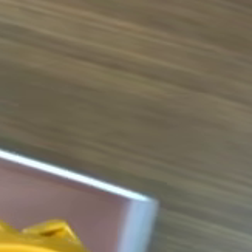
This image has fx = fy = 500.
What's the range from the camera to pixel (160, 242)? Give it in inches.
About 11 inches.
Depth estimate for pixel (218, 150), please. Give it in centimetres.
About 29 centimetres.
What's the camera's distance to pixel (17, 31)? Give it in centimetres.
About 27 centimetres.
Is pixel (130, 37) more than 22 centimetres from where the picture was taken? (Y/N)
Y.
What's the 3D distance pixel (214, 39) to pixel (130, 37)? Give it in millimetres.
About 47 millimetres.
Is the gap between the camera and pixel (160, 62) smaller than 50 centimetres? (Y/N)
Y.
